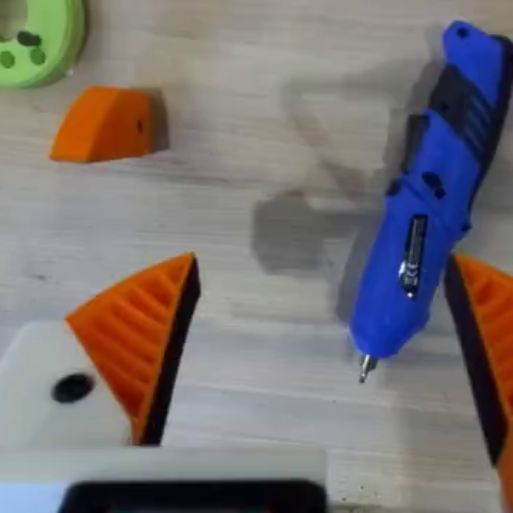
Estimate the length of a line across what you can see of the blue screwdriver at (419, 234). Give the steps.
Physical span ≈ 19.9 cm
Edges: (379, 359), (484, 33)
Span in the image = √((484 - 379)² + (359 - 33)²) = 342 px
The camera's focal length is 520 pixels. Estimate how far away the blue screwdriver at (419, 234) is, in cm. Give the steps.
Distance = focal length × physical span / span in the image = 520 × 19.9 / 342 = 30.3 cm
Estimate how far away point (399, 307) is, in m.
0.313
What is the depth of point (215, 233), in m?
0.352
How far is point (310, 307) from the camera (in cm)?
36.2
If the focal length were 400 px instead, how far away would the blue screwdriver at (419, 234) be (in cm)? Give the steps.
Distance = focal length × physical span / span in the image = 400 × 19.9 / 342 = 23.3 cm
